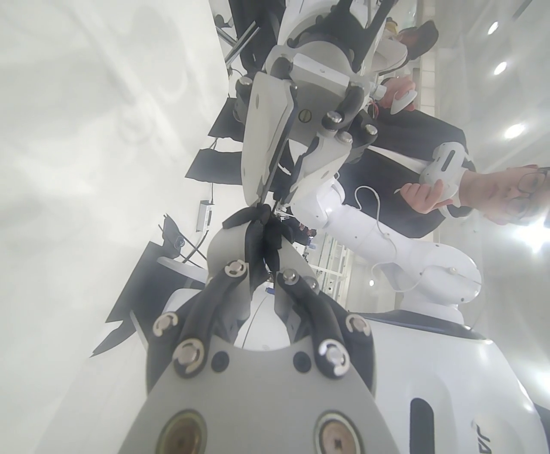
[request] The spot at (x=444, y=100) — depth in centimetres? Round it.
[reply] about 461 cm
[request] Say which is more distant from the camera: the spot at (x=476, y=246) or the spot at (x=281, y=110).
[reply] the spot at (x=476, y=246)
[request] How much farther off is the spot at (x=107, y=125) than the spot at (x=327, y=336) in centimetres? Round it.
[reply] about 19 cm
[request] For this image, determine the depth of the spot at (x=148, y=234). Report lengths in centimetres. Round it.
[reply] about 36 cm
[request] Work out how far the spot at (x=414, y=251) is from the camera's viewpoint. Report lengths in centimetres. Round it.
[reply] about 40 cm
